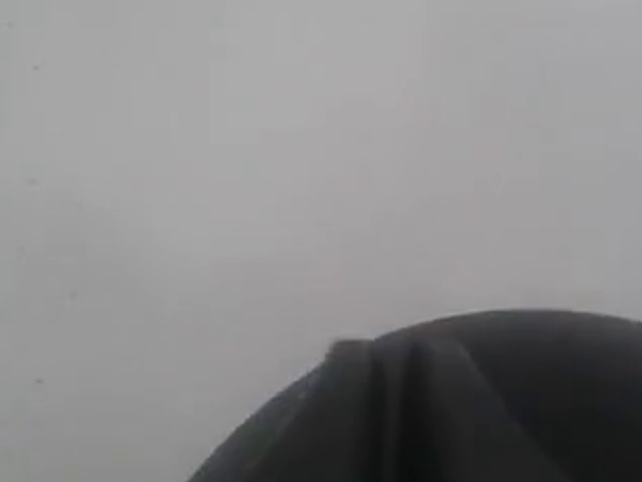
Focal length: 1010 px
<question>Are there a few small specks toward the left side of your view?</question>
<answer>Yes, a few small specks</answer>
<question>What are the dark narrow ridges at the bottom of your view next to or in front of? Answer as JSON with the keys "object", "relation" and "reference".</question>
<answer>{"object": "dark narrow ridges", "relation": "in front of", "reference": "dark rounded shape"}</answer>
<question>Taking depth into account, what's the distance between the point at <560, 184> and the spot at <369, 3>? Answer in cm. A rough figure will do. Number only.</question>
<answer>13</answer>
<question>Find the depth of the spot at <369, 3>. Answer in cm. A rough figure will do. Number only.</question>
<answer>47</answer>
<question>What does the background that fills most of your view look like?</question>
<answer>A plain, pale grey surface</answer>
